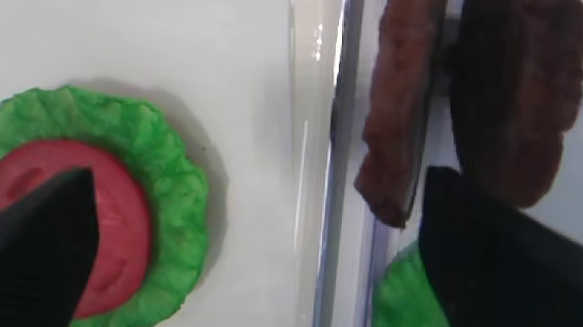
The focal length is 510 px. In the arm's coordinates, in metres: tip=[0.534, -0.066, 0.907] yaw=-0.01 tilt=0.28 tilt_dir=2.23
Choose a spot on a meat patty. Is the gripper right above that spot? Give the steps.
Meat patty: pixel (415, 12)
Going straight down, the gripper lands at: (301, 110)
Offset right in the image ≈ 0.039 m
Offset up in the image ≈ 0.045 m
Image right, in the arm's axes = (cos(yaw), sin(yaw)) = (cos(-0.01), sin(-0.01)) = (1.000, -0.010)
Image up, in the arm's axes = (-sin(yaw), cos(yaw)) = (0.010, 1.000)
Move = offset right × image right + offset up × image up = 0.039 × (1.000, -0.010) + 0.045 × (0.010, 1.000) = (0.039, 0.045) m
New position = tip + move = (0.534, -0.066) + (0.039, 0.045) = (0.573, -0.021) m
Distance to move = √(0.039² + 0.045²) = 0.060 m
Lined up (within 0.02 m)? 0.060 ≥ 0.02, so no
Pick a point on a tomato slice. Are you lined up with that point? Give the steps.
Tomato slice: pixel (117, 274)
Going straight down, the gripper lands at: (301, 110)
Offset right in the image ≈ -0.077 m
Offset up in the image ≈ -0.070 m
Image right, in the arm's axes = (cos(yaw), sin(yaw)) = (cos(-0.01), sin(-0.01)) = (1.000, -0.010)
Image up, in the arm's axes = (-sin(yaw), cos(yaw)) = (0.010, 1.000)
Move = offset right × image right + offset up × image up = -0.077 × (1.000, -0.010) + (-0.070) × (0.010, 1.000) = (-0.078, -0.069) m
New position = tip + move = (0.534, -0.066) + (-0.078, -0.069) = (0.456, -0.135) m
Distance to move = √((-0.078)² + (-0.069)²) = 0.104 m
Lined up (within 0.02 m)? 0.104 ≥ 0.02, so no
